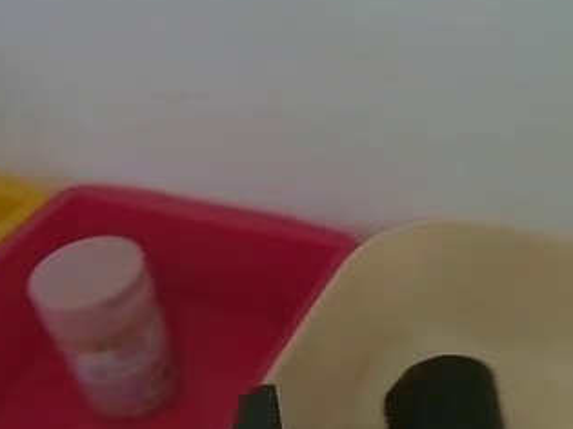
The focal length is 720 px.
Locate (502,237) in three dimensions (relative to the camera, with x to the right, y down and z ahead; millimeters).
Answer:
(104, 11, 335)

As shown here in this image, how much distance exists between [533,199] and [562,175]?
0.020 meters

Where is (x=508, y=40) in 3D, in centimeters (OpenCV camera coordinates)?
(9.1, -7.2, 28.6)

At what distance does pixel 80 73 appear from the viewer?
403 mm

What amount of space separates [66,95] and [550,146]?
0.261 meters

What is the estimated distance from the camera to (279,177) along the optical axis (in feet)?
1.268

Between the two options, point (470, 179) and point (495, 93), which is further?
point (470, 179)

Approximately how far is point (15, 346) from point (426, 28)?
0.868 feet

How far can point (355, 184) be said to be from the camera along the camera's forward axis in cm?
36.9

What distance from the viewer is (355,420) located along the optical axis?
0.343 metres

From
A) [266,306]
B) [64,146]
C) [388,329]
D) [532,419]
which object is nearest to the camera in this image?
[532,419]

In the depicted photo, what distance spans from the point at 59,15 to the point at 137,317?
161mm

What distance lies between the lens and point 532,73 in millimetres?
290

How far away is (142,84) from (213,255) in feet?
0.316

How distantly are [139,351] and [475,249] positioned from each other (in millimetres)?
168

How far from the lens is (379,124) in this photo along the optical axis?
341 mm

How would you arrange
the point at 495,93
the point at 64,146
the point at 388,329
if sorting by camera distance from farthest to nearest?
the point at 64,146 > the point at 388,329 > the point at 495,93

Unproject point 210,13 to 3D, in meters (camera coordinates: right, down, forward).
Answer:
(-0.034, -0.093, 0.346)

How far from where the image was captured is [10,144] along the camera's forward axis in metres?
0.457

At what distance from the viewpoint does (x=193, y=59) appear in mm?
366

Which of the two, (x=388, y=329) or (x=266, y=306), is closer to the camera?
(x=388, y=329)

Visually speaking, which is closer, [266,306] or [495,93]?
[495,93]

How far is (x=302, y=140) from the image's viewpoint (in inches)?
14.44
